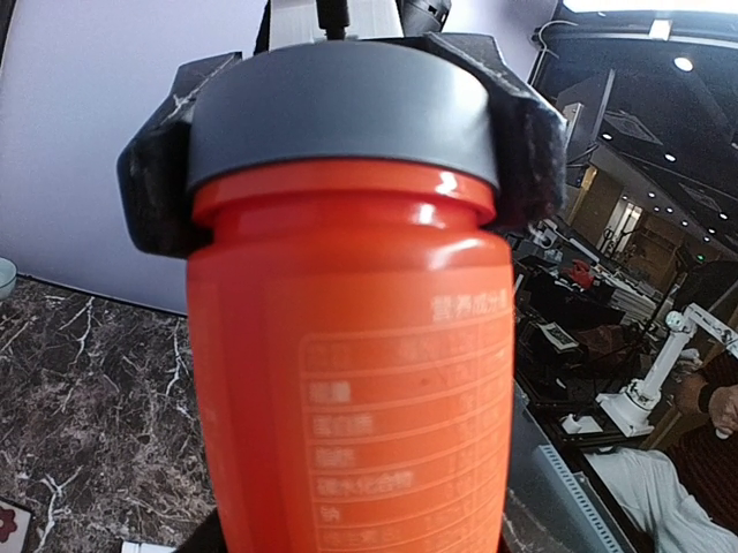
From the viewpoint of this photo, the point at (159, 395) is 0.50 metres away.
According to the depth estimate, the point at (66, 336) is 0.50 metres from the camera.
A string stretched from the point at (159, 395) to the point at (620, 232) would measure 4.48 metres.
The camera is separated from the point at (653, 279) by 3.29 metres.
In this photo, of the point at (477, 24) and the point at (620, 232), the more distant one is the point at (620, 232).
